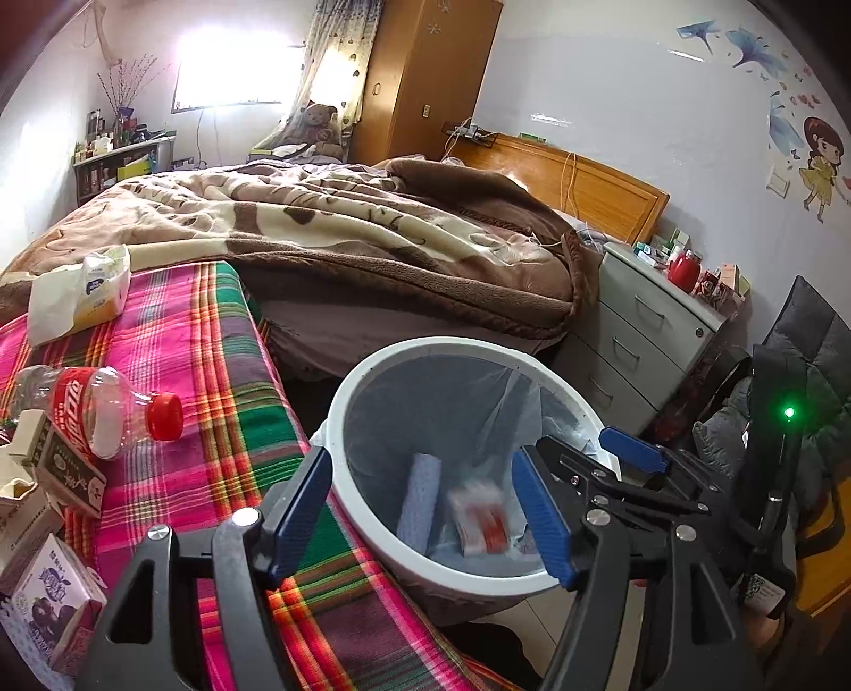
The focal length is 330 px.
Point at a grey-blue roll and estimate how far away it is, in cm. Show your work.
Location: (423, 495)
Opposite edges: (404, 499), (436, 506)
Size in the image = √((436 − 404)² + (506 − 499)²) = 33 px
Real size ≈ 3.1 cm
Distance from the camera = focal length × real size / size in the image = 330 × 3.1 / 33 = 31.0 cm
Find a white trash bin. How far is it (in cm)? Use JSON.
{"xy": [341, 404], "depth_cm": 23.2}
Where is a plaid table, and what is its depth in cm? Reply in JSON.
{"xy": [213, 361], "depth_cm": 23.3}
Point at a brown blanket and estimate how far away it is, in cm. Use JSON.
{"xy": [346, 234], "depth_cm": 61.5}
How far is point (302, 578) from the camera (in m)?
0.137
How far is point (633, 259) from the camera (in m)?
0.724
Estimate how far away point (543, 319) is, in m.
0.683
